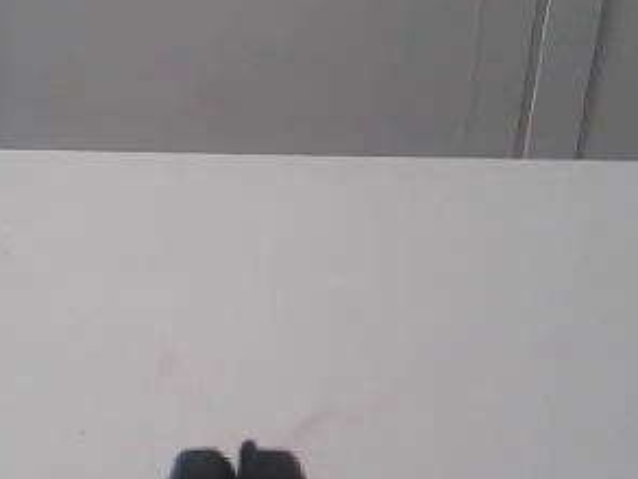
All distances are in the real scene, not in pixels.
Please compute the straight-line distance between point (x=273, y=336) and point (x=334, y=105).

22.3 in

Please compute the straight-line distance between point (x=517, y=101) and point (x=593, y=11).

4.1 in

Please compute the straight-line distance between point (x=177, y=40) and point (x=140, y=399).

24.4 in

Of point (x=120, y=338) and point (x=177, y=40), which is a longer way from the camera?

Point (x=177, y=40)

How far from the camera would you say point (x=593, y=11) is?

40.4 in

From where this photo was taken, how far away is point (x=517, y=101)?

41.9 in

